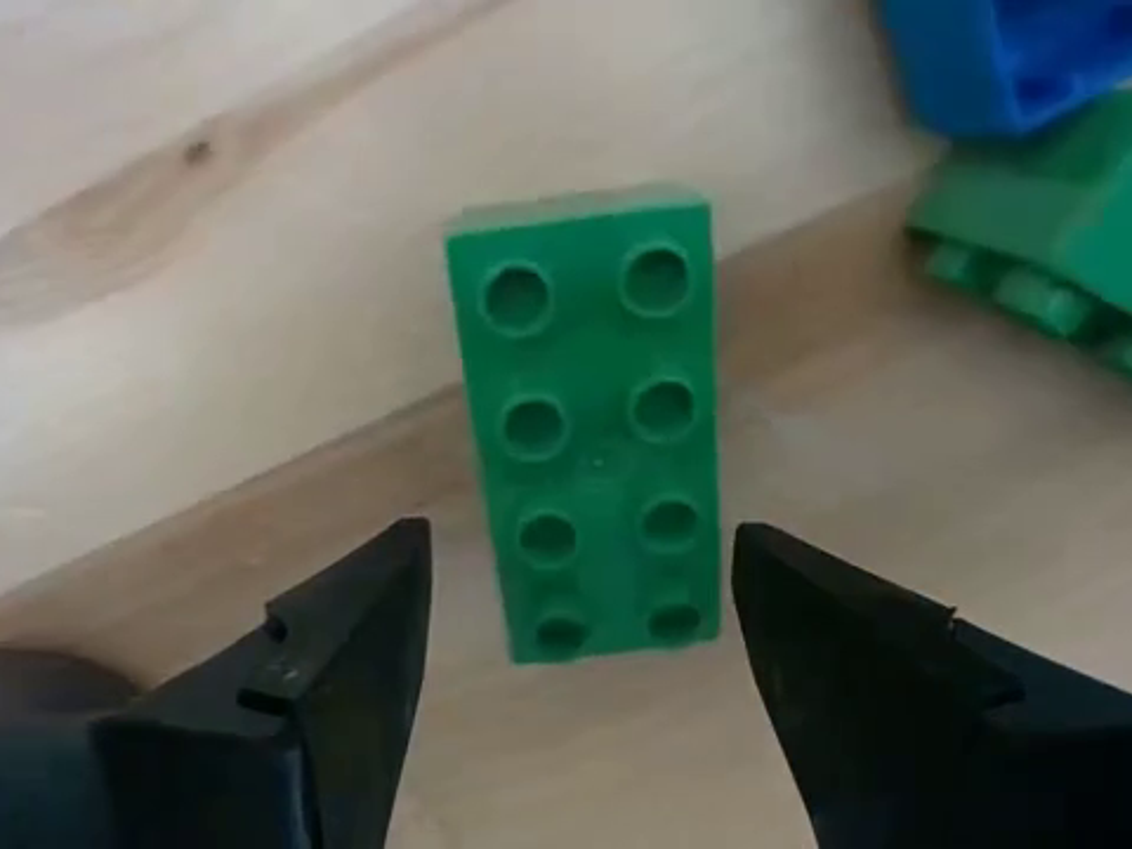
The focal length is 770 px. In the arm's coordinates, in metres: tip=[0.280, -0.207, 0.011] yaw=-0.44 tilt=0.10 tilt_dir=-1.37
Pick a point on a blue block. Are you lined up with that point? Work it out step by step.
Blue block: at (1031, 55)
Spot straight below the gripper: (576, 564)
Gap right in the image ≈ 0.046 m
Gap up in the image ≈ 0.066 m
Image right, in the arm's axes = (cos(yaw), sin(yaw)) = (cos(-0.44), sin(-0.44)) = (0.905, -0.426)
Image up, in the arm's axes = (-sin(yaw), cos(yaw)) = (0.426, 0.905)
Move = gap right · image right + gap up · image up = 0.046 · (0.905, -0.426) + 0.066 · (0.426, 0.905) = (0.070, 0.040) m
Goal = tip + move = (0.280, -0.207) + (0.070, 0.040) = (0.350, -0.167) m
Length of the move = √(0.070² + 0.040²) = 0.081 m
Lined up (within 0.02 m)? 0.081 ≥ 0.02, so no
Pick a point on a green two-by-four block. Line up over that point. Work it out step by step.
Green two-by-four block: at (586, 413)
Spot straight below the gripper: (576, 564)
Gap right in the image ≈ 0.000 m
Gap up in the image ≈ 0.024 m
Image right, in the arm's axes = (cos(yaw), sin(yaw)) = (cos(-0.44), sin(-0.44)) = (0.905, -0.426)
Image up, in the arm's axes = (-sin(yaw), cos(yaw)) = (0.426, 0.905)
Move = gap right · image right + gap up · image up = 0.000 · (0.905, -0.426) + 0.024 · (0.426, 0.905) = (0.010, 0.022) m
Goal = tip + move = (0.280, -0.207) + (0.010, 0.022) = (0.290, -0.185) m
Length of the move = √(0.010² + 0.022²) = 0.024 m
Lined up before the move (within 0.02 m)? 0.024 ≥ 0.02, so no
